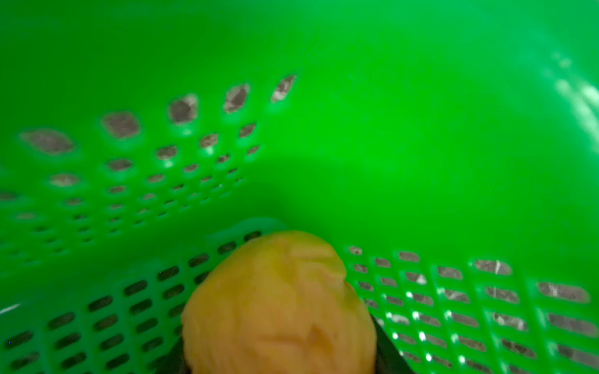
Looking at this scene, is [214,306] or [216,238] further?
[216,238]

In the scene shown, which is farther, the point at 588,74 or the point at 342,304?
the point at 342,304

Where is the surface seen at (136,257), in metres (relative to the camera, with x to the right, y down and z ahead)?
(-0.059, 0.024, 0.093)

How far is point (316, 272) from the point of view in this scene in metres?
0.078

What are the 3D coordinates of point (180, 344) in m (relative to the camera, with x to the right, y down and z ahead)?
(-0.036, 0.044, 0.078)

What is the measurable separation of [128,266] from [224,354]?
5.1 cm

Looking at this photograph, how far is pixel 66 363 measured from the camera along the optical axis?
0.282 ft

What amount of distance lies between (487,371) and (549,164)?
68 millimetres

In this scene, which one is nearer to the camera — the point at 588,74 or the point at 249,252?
the point at 588,74

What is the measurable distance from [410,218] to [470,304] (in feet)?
0.098

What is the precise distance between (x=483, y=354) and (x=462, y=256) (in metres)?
0.032

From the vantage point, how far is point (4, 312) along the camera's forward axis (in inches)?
3.09

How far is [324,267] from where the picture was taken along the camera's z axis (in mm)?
80

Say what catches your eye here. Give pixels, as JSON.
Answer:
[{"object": "tan potato", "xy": [279, 330]}]

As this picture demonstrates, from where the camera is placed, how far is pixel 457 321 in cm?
8.7

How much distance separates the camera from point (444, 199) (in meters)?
0.066

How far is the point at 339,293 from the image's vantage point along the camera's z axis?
7.8cm

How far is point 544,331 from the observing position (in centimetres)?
7.0
